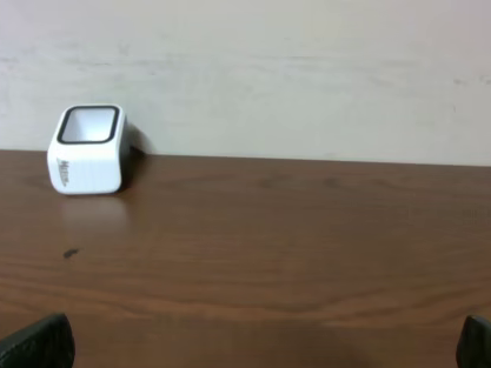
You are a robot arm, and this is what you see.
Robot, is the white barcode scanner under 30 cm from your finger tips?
no
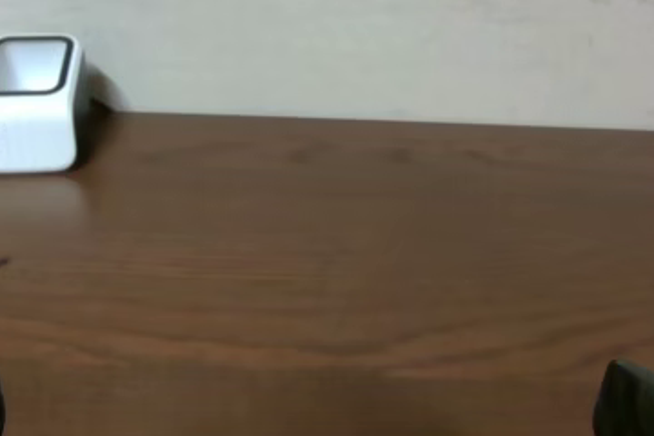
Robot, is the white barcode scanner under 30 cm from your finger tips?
no
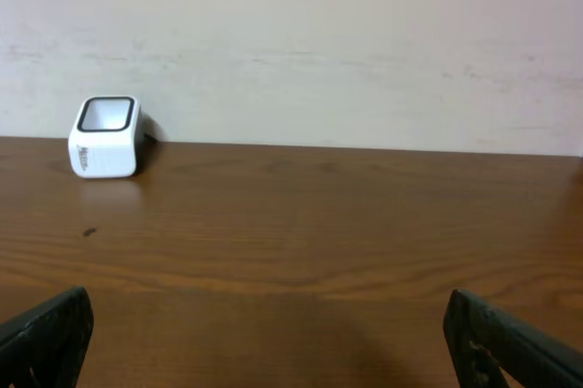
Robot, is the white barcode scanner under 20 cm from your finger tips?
no
